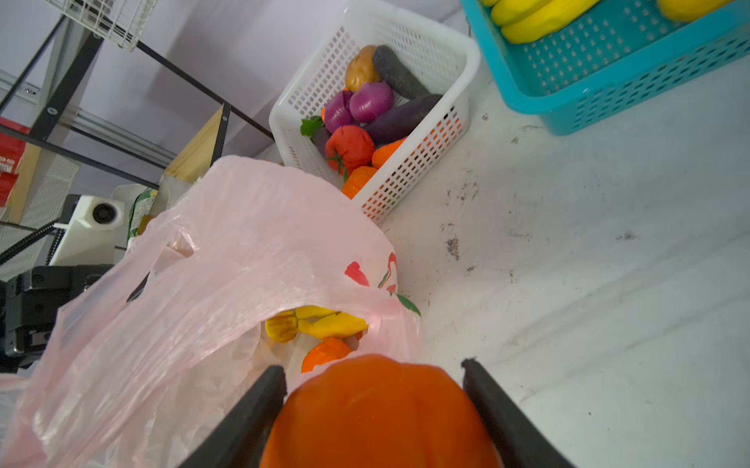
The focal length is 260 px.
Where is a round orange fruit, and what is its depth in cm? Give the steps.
Pixel: (377, 414)
Endpoints: (281, 411), (476, 411)
Span in pixels = 476 − 281 = 195 px
Physical span ≈ 5.8 cm
Distance from the camera = focal length × physical span / span in pixels = 260 × 5.8 / 195 = 7.7 cm
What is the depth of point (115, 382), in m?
0.11
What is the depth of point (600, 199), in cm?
24.9
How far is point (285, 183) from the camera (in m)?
0.18
